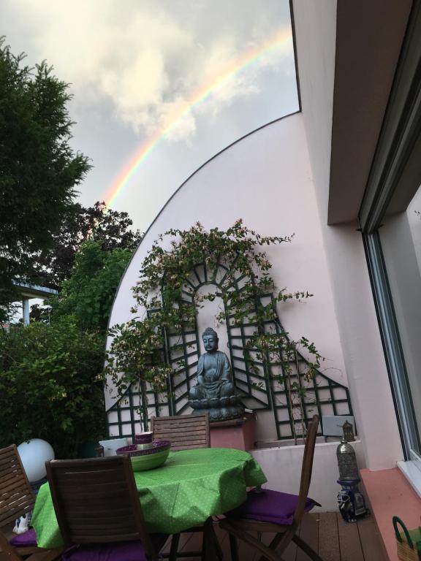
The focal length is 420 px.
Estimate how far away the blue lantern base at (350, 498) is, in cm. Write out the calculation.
Edges: (345, 480), (356, 520)
Actual size ≈ 32.3 cm
Size in the image = √((356 - 345)² + (520 - 480)²) = 41 px
Distance = focal length · actual size / size in the image = 420 · 32.3 / 41 = 330.9 cm
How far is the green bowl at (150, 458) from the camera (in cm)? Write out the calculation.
Edges: (131, 464), (168, 456)
Actual size ≈ 19.2 cm
Size in the image = √((168 - 131)² + (464 - 456)²) = 38 px
Distance = focal length · actual size / size in the image = 420 · 19.2 / 38 = 212.2 cm
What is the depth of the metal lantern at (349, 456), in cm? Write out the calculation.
Edges: (342, 437), (347, 482)
Actual size ≈ 36.8 cm
Size in the image = √((347 - 342)² + (482 - 437)²) = 45 px
Distance = focal length · actual size / size in the image = 420 · 36.8 / 45 = 343.5 cm
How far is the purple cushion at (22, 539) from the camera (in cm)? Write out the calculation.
Edges: (10, 541), (36, 541)
Actual size ≈ 13.2 cm
Size in the image = 36 - 10 = 26 px
Distance = focal length · actual size / size in the image = 420 · 13.2 / 26 = 213.2 cm
